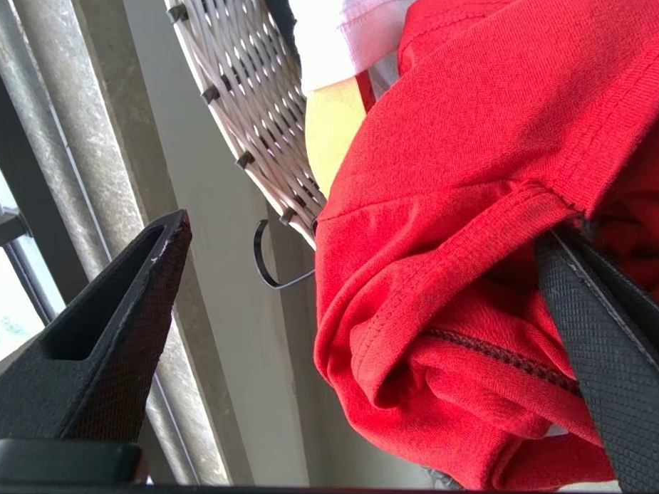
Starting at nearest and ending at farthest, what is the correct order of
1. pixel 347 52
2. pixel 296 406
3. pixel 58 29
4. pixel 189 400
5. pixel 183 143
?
pixel 347 52, pixel 58 29, pixel 183 143, pixel 189 400, pixel 296 406

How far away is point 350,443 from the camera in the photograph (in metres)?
0.964

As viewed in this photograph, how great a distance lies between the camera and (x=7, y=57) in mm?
371

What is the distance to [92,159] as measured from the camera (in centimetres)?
41.5

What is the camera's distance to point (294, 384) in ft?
2.676

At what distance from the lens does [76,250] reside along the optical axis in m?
0.460

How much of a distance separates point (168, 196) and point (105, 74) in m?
0.122

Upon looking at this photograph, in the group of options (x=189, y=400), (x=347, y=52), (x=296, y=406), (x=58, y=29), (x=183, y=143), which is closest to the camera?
(x=347, y=52)

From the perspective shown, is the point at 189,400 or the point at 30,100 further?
the point at 189,400

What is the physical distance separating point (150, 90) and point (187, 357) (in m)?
0.289

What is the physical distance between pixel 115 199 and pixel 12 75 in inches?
4.98

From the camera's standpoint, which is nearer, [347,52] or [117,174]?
[347,52]

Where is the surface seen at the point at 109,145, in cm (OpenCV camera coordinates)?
(-19.1, -8.8, 39.7)

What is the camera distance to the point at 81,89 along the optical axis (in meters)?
0.377

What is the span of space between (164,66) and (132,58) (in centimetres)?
3.5

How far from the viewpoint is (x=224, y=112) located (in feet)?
0.799

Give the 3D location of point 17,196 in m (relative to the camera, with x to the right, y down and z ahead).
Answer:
(-0.271, -0.044, 0.396)

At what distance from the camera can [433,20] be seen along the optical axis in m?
0.184

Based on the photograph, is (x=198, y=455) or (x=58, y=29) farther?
(x=198, y=455)

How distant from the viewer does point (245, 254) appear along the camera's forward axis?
0.589 metres

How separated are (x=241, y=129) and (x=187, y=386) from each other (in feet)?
1.332

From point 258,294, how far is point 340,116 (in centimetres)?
45.9

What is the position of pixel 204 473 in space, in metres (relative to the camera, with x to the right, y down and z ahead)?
(-0.186, 0.336, 0.680)
